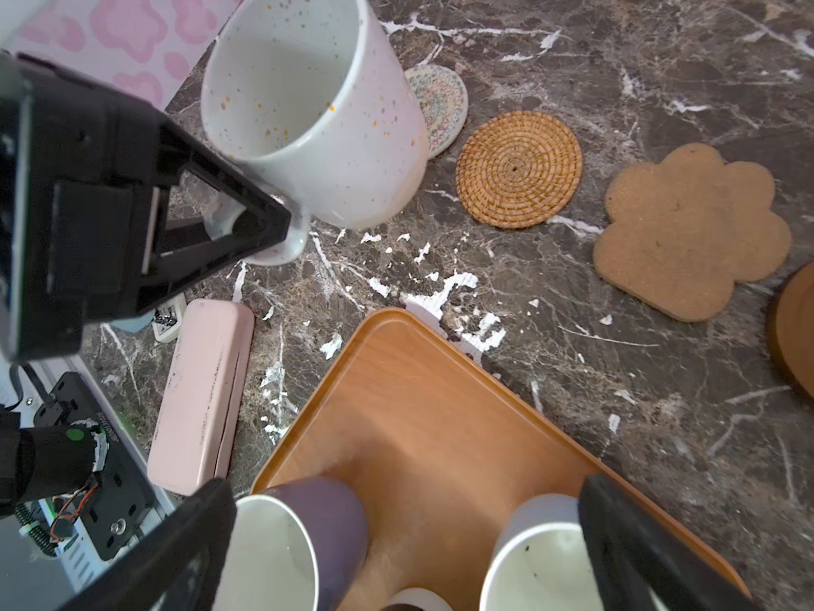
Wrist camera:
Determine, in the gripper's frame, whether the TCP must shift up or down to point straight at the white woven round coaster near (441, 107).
up
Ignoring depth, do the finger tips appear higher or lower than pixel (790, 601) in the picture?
higher
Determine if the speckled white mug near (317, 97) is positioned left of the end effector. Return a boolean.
true
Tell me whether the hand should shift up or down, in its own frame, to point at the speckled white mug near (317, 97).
up
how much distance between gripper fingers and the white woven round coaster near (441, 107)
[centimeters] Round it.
34
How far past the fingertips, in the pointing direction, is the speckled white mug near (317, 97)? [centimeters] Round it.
19
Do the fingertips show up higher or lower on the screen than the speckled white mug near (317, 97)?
lower
